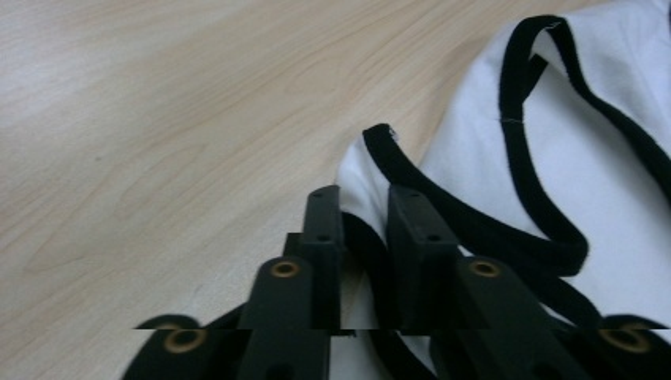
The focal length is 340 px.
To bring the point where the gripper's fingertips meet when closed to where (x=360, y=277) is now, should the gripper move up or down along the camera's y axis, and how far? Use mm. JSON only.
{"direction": "down", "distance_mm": 18}

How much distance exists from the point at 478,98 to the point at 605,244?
0.271 feet

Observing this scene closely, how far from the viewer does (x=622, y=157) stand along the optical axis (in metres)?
0.17

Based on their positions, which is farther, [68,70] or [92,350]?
[68,70]

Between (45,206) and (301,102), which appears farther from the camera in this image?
(301,102)

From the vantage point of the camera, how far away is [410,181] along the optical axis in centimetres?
12.2

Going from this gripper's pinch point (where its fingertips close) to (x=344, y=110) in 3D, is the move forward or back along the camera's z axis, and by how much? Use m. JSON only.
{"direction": "forward", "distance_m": 0.042}

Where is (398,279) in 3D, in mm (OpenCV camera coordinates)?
(17, 24, 92)

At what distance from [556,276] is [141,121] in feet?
0.54

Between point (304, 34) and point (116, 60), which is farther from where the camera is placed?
point (304, 34)

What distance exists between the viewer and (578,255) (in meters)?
0.12

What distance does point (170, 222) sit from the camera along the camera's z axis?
120 millimetres

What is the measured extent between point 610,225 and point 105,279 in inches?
7.45

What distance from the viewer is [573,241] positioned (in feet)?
0.41

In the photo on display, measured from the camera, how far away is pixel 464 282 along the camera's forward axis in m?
0.07

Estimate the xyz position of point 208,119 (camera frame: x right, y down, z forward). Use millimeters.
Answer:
(-53, -30, 143)

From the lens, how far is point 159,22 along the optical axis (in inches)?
6.50

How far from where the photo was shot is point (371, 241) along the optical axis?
105mm

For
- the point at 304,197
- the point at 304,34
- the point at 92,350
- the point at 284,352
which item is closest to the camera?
the point at 284,352

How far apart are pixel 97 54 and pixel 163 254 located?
3.97 inches

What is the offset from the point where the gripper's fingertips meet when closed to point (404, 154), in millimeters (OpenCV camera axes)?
(17, -21, 18)

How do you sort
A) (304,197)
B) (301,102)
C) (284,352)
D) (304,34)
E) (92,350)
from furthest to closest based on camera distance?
(304,34) → (301,102) → (304,197) → (92,350) → (284,352)

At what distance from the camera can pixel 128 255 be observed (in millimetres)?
113

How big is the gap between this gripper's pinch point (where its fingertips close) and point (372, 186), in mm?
13

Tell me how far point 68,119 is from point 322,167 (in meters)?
0.10

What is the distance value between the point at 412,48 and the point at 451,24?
3.7 cm

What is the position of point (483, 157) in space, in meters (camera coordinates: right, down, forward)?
(0.064, -0.014, 0.149)
